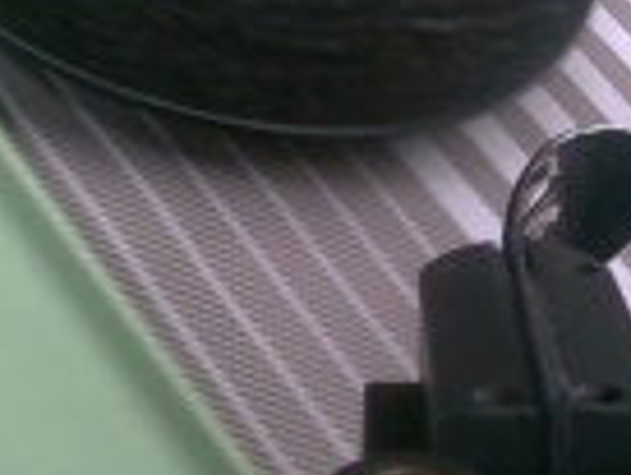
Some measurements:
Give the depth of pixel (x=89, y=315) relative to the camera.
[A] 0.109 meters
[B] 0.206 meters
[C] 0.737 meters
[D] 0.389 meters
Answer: B
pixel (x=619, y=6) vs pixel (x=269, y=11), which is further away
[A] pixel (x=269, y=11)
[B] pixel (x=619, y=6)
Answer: B
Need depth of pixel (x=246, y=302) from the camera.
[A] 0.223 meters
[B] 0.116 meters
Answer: A
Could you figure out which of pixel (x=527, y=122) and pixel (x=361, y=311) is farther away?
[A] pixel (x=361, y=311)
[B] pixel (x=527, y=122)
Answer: B
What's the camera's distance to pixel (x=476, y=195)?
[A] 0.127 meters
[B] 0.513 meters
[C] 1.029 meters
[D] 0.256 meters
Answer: D
